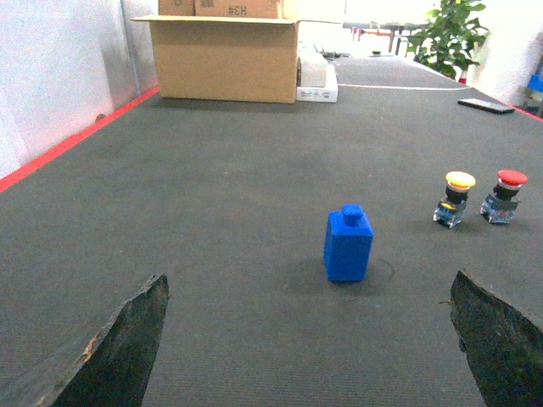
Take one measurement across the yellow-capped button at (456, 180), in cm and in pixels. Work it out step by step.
Actual size ≈ 3.9 cm
Opposite edges: (446, 180), (475, 180)
Size in pixels = 475 − 446 = 29 px
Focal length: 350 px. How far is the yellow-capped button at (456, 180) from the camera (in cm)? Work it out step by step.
Distance = focal length × actual size / size in pixels = 350 × 3.9 / 29 = 47.1 cm
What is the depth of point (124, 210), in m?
0.553
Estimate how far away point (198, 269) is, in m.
0.434
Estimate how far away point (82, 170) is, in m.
0.681
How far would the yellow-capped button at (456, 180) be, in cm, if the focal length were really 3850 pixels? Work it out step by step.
Distance = focal length × actual size / size in pixels = 3850 × 3.9 / 29 = 517.8 cm
